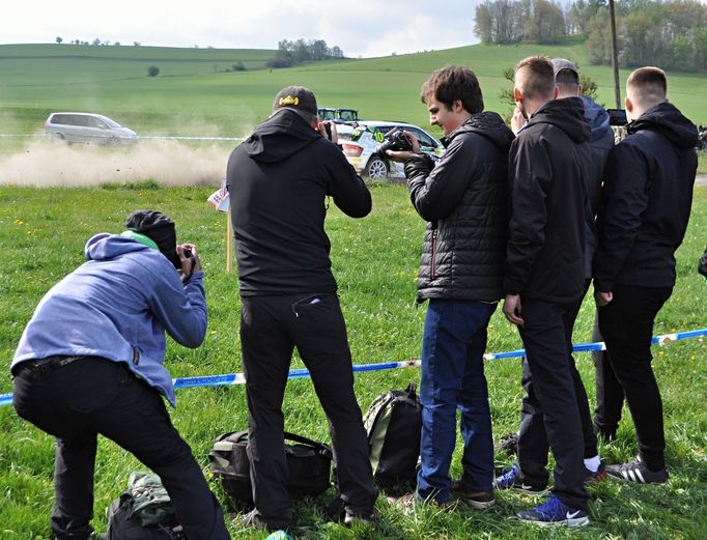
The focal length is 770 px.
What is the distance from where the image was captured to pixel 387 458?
4.31 meters

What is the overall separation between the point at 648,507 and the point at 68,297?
126 inches

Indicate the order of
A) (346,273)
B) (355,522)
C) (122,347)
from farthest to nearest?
(346,273) → (355,522) → (122,347)

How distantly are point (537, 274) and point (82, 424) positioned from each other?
87.8 inches

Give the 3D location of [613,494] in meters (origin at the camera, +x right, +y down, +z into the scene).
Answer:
(1.45, 1.26, 4.30)

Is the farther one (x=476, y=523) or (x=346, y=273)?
(x=346, y=273)

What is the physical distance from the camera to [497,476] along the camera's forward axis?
4594 mm

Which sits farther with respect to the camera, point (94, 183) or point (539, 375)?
point (94, 183)

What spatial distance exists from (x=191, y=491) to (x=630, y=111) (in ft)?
10.7

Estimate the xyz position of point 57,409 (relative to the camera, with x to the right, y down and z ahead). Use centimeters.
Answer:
(-116, 55, 302)

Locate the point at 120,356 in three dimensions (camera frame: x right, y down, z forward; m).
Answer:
(-0.94, 0.35, 3.11)

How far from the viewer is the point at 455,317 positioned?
386 centimetres

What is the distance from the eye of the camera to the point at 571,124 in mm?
3836

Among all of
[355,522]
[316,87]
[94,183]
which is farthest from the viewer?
[316,87]

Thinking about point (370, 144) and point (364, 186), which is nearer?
point (364, 186)

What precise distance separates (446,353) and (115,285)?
1.67 m

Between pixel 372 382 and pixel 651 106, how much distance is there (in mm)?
2846

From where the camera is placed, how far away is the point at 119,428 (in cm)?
311

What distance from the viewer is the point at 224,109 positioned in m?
51.5

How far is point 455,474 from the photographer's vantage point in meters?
4.54

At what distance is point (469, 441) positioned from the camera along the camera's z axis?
423 cm

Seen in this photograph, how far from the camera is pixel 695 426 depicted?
536 cm

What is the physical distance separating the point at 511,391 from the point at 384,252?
4.66m
